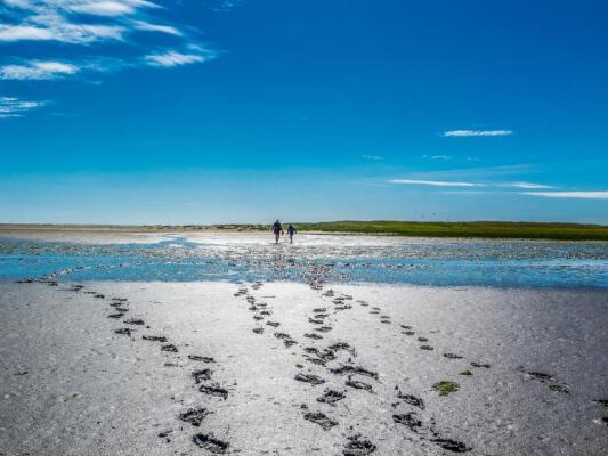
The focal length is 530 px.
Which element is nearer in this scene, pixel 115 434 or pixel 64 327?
pixel 115 434

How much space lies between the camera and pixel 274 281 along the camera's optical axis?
24.4 metres

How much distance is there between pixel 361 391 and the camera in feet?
28.9

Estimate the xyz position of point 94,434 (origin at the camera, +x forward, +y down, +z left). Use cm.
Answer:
(699, 276, 279)

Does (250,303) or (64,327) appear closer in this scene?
(64,327)

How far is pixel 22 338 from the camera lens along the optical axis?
1242 centimetres

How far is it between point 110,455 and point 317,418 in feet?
9.29

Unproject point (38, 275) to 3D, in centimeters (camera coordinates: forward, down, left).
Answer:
(2630, 238, 1331)

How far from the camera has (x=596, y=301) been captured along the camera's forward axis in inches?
766

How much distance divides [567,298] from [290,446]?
55.6 feet

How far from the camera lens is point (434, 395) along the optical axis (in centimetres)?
880

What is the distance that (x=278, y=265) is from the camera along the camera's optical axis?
3299cm

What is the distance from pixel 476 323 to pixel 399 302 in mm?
3881

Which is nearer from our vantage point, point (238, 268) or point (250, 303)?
point (250, 303)

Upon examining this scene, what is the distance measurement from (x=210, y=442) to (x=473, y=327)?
976cm

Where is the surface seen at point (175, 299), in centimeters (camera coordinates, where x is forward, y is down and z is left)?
(1855, 252, 455)

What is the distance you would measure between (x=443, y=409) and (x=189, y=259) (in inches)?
1224

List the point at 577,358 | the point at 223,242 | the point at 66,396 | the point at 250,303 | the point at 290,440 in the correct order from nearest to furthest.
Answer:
the point at 290,440, the point at 66,396, the point at 577,358, the point at 250,303, the point at 223,242

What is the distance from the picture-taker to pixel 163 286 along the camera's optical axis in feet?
72.0

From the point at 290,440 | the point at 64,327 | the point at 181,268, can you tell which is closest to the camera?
the point at 290,440

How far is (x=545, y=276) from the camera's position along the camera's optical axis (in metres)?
28.1

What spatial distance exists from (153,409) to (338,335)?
6.03 metres

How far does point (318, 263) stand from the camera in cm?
3444
